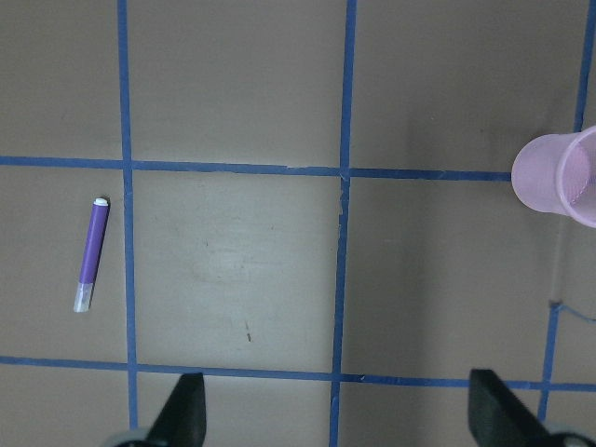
1. sideways and vertical correction to aim the gripper at the pen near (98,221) in inches? No need to be exact.
9 inches left / 1 inch up
2. what is distance of the pen to the camera
(in inches) No need to be exact.
19 inches
